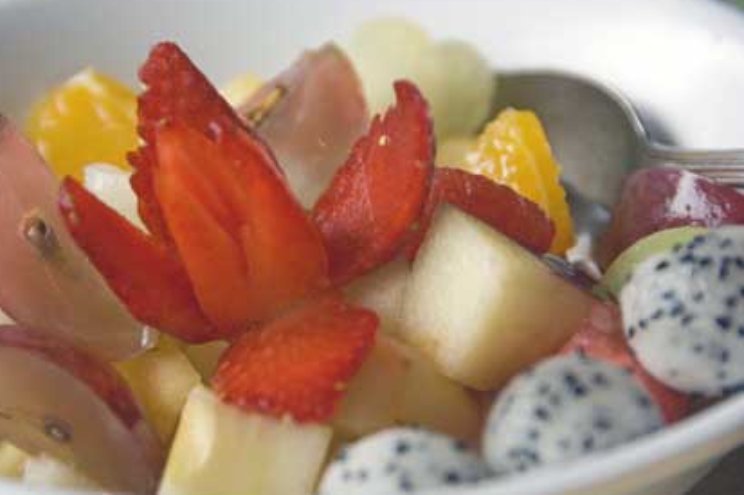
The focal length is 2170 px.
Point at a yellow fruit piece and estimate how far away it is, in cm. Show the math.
Pixel: (525, 168)
Edge pixels: (492, 121), (573, 243)
Apparent size = √((573 - 492)² + (243 - 121)²) = 146 px
True size ≈ 1.9 cm
Distance from the camera = focal length · true size / apparent size = 2170 · 1.9 / 146 = 28.2 cm
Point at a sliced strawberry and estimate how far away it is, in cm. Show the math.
Pixel: (235, 225)
Edge pixels: (177, 125), (283, 308)
Apparent size = √((283 - 177)² + (308 - 125)²) = 211 px
True size ≈ 2.4 cm
Distance from the camera = focal length · true size / apparent size = 2170 · 2.4 / 211 = 24.7 cm
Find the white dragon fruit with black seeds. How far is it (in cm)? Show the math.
Pixel: (566, 414)
Edge pixels: (483, 438), (647, 393)
Apparent size = √((647 - 483)² + (438 - 393)²) = 170 px
True size ≈ 1.7 cm
Distance from the camera = focal length · true size / apparent size = 2170 · 1.7 / 170 = 21.7 cm
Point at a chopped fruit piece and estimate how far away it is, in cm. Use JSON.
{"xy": [49, 402], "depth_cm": 23.8}
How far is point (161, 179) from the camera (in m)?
0.245
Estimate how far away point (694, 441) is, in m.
0.216
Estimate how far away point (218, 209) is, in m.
0.247
